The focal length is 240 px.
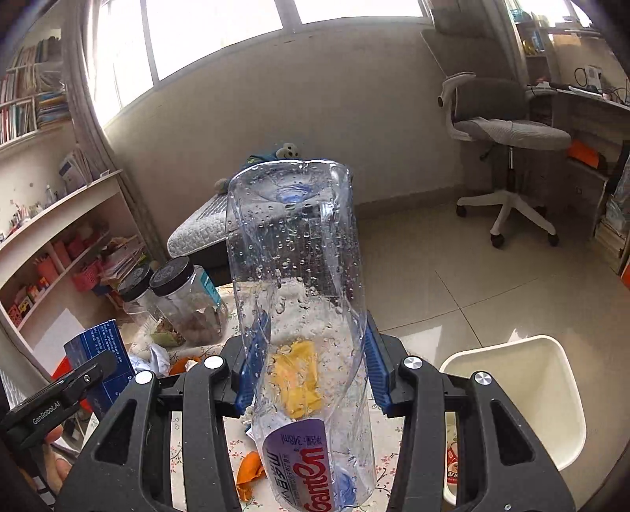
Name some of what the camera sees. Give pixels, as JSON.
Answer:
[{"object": "clear wet plastic bottle", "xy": [299, 315]}, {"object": "white plastic bin", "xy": [551, 355]}]

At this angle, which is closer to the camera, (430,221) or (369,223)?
(430,221)

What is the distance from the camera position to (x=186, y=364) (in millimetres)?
355

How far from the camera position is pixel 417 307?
0.699m

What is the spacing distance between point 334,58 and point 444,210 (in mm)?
948

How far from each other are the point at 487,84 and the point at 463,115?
0.725 ft

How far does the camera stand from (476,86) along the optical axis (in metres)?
0.683

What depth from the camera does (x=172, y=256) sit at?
0.679 m

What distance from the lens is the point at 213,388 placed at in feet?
0.225

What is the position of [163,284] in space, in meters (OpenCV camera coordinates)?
(-0.248, 0.043, 0.342)

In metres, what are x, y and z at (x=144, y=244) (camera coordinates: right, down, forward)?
(-1.008, -0.079, 1.180)

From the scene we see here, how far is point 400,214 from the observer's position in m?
1.230

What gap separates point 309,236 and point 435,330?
651 mm

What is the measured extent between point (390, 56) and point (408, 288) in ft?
3.538

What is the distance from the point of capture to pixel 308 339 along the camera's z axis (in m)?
0.093

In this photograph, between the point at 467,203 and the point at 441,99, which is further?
the point at 467,203

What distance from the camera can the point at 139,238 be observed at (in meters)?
1.161

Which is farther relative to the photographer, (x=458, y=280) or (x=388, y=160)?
(x=388, y=160)
